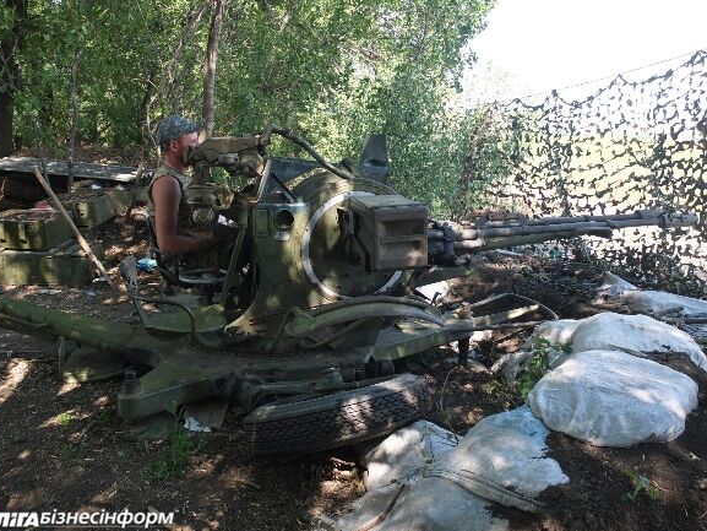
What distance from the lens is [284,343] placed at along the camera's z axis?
4475 mm

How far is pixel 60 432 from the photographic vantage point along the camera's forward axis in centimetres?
446

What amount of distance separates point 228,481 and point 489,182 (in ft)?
20.6

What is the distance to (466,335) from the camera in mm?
5173

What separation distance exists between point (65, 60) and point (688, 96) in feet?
27.6

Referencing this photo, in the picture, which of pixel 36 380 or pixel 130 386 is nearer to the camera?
pixel 130 386

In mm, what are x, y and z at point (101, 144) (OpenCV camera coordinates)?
(-7587, -3647, 19393)

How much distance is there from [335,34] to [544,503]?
386 inches

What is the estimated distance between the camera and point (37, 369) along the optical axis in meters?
5.43

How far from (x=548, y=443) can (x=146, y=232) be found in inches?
345

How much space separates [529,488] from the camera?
2834 mm

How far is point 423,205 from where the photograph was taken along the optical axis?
410 centimetres

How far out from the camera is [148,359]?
4.69m

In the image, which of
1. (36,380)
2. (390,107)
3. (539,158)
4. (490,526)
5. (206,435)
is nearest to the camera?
(490,526)

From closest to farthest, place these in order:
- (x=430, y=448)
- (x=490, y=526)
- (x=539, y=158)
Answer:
(x=490, y=526), (x=430, y=448), (x=539, y=158)

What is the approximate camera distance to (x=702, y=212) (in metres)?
6.26

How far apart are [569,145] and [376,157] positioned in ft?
11.2

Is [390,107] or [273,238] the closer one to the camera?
[273,238]

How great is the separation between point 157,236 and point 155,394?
1101mm

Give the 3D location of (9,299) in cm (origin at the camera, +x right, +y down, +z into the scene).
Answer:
(-247, 25, 464)

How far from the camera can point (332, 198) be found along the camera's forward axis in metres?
4.45

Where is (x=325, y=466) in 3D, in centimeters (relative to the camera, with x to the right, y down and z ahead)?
(-17, 125, 399)
